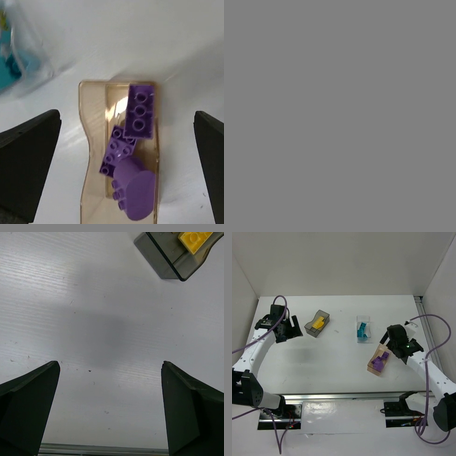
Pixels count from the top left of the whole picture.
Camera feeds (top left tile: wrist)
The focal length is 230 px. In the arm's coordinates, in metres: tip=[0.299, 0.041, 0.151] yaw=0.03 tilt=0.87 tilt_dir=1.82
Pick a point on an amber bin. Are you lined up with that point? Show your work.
Amber bin: pixel (84, 124)
Going straight down, the gripper lands at: (159, 99)
Error right in the picture ≈ -0.099 m
Error up in the picture ≈ -0.034 m
Picture right, in the arm's axes = (cos(yaw), sin(yaw)) = (cos(0.03), sin(0.03)) = (1.000, 0.030)
Picture up, in the arm's axes = (-sin(yaw), cos(yaw)) = (-0.030, 1.000)
Move = error right × picture right + error up × picture up = -0.099 × (1.000, 0.030) + (-0.034) × (-0.030, 1.000) = (-0.098, -0.037) m
New position = tip + move = (0.299, 0.041) + (-0.098, -0.037) = (0.201, 0.004) m
Length of the move = √((-0.098)² + (-0.037)²) = 0.105 m
Lined up (within 0.02 m)? 0.105 ≥ 0.02, so no
